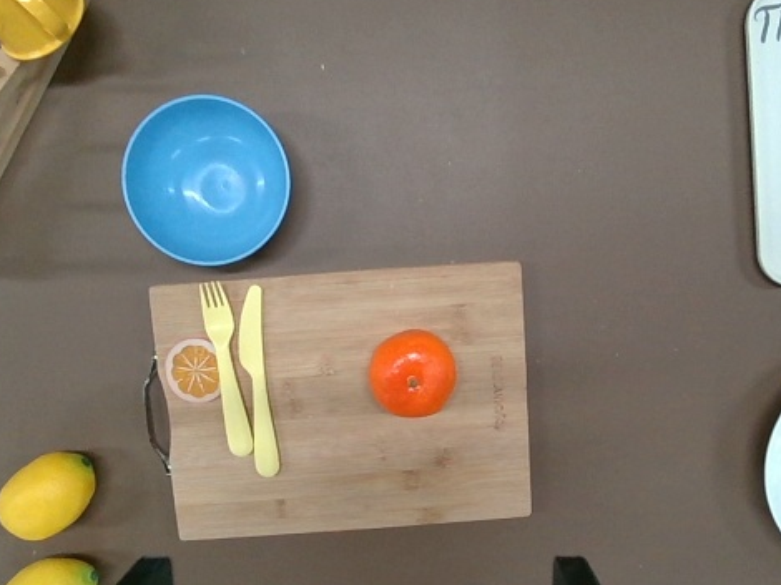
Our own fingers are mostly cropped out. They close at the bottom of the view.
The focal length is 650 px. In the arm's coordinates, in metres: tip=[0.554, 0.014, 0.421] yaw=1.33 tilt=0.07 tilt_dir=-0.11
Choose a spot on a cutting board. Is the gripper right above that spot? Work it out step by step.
Cutting board: pixel (361, 469)
Spot straight below the gripper: (389, 324)
Error right in the picture ~ -0.028 m
Error up in the picture ~ -0.134 m
Picture right, in the arm's axes = (cos(yaw), sin(yaw)) = (cos(1.33), sin(1.33)) = (0.238, 0.971)
Picture up, in the arm's axes = (-sin(yaw), cos(yaw)) = (-0.971, 0.238)
Move = error right * picture right + error up * picture up = -0.028 * (0.238, 0.971) + (-0.134) * (-0.971, 0.238) = (0.123, -0.059) m
Target = tip + move = (0.554, 0.014) + (0.123, -0.059) = (0.677, -0.045) m
Distance to move = sqrt(0.123**2 + (-0.059)**2) = 0.136 m
Lined up (within 0.02 m)? 0.136 >= 0.02, so no
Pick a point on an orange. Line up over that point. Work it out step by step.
Orange: pixel (412, 363)
Spot straight below the gripper: (389, 324)
Error right in the picture ~ 0.019 m
Error up in the picture ~ -0.024 m
Picture right, in the arm's axes = (cos(yaw), sin(yaw)) = (cos(1.33), sin(1.33)) = (0.238, 0.971)
Picture up, in the arm's axes = (-sin(yaw), cos(yaw)) = (-0.971, 0.238)
Move = error right * picture right + error up * picture up = 0.019 * (0.238, 0.971) + (-0.024) * (-0.971, 0.238) = (0.028, 0.013) m
Target = tip + move = (0.554, 0.014) + (0.028, 0.013) = (0.582, 0.027) m
Distance to move = sqrt(0.028**2 + 0.013**2) = 0.031 m
Lined up before moving (within 0.02 m)? 0.031 >= 0.02, so no
